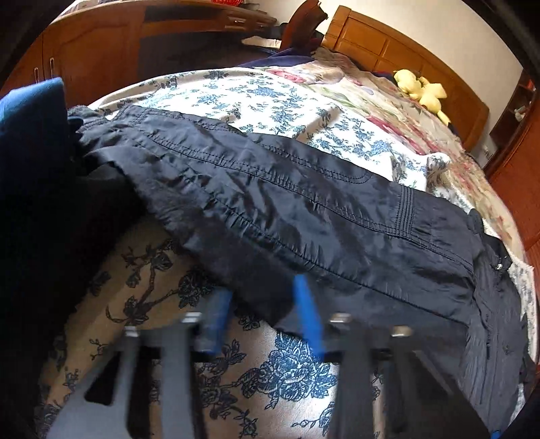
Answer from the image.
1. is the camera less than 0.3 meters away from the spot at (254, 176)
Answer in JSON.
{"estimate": true}
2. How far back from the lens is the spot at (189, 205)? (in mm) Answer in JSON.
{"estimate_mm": 107}
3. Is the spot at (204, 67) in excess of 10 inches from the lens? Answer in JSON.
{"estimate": true}
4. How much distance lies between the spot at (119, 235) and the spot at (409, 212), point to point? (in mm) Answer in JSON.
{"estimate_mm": 209}
